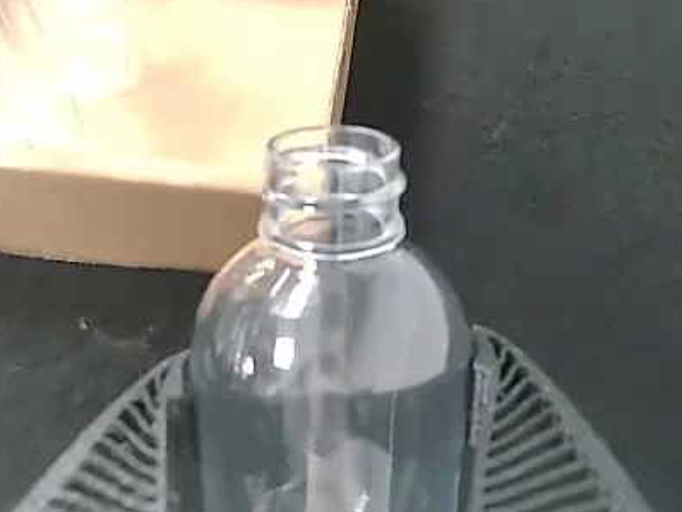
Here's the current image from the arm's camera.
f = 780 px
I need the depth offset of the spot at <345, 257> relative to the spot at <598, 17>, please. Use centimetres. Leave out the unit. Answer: -18.2
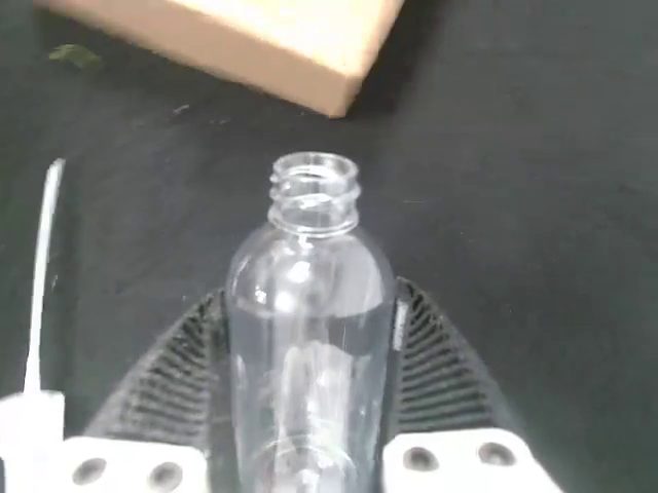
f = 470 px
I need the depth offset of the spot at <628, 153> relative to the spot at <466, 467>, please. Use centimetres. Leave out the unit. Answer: 15.9
